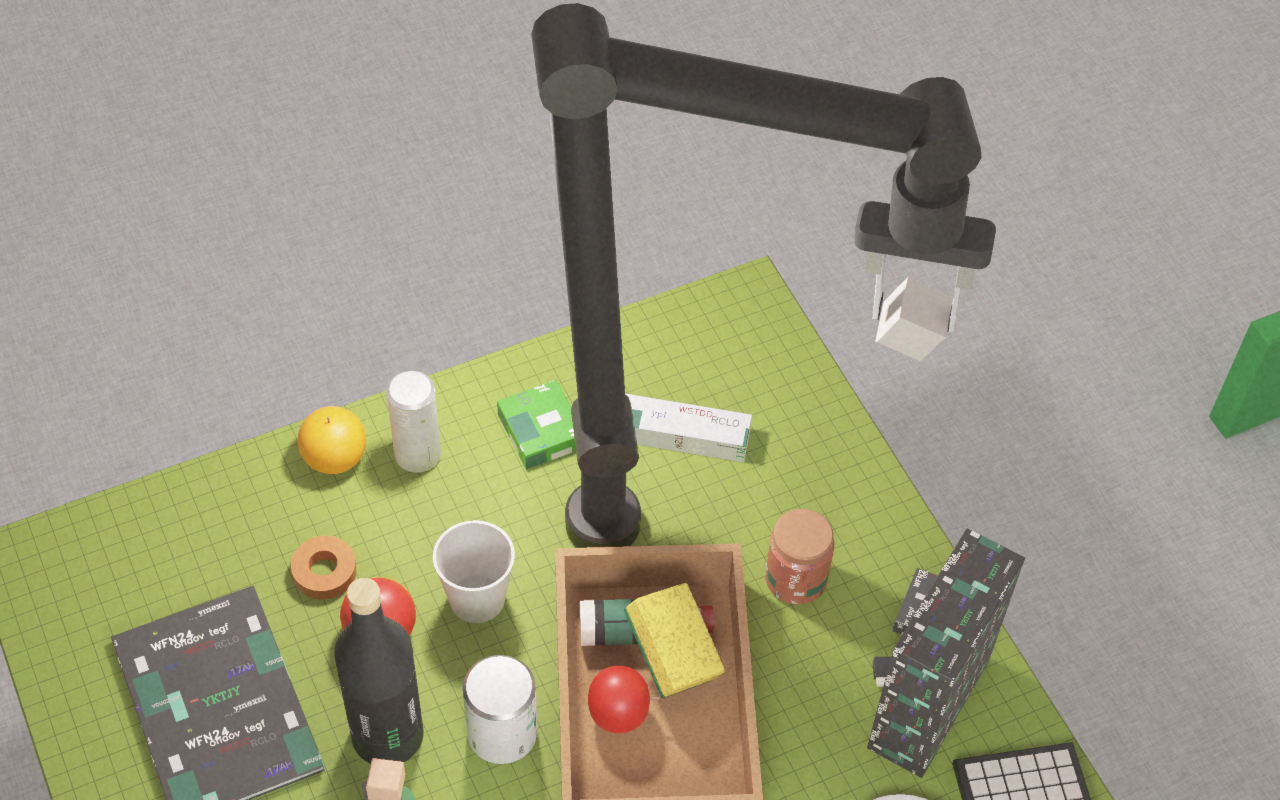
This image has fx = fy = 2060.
the bottle located at (x=378, y=679) range from camera (feet)	6.5
camera-nearest of the can located at (x=414, y=421) and the spot at (x=895, y=423)	can located at (x=414, y=421)
distance from camera to the cube located at (x=385, y=780) (feet)	6.5
more distant: the spot at (x=687, y=153) or the spot at (x=626, y=604)	spot at (x=687, y=153)
the spot at (x=621, y=411) depth value (feet)	6.9
